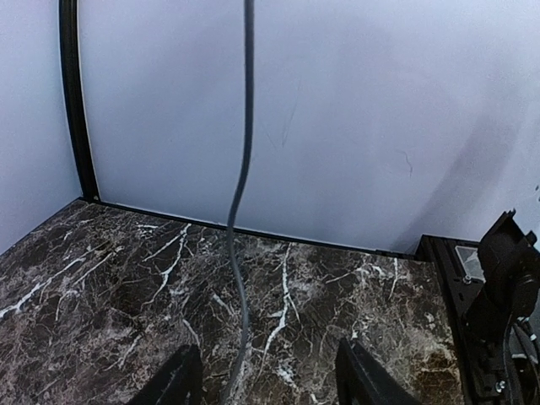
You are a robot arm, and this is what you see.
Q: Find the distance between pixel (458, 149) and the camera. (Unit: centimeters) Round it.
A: 39 centimeters
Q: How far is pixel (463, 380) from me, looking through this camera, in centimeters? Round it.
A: 22 centimeters
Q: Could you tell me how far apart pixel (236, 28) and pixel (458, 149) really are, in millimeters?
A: 399 millimeters
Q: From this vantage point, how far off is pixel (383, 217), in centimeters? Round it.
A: 47 centimeters
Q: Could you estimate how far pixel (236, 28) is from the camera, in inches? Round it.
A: 15 inches
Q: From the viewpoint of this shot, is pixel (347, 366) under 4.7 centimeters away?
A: no
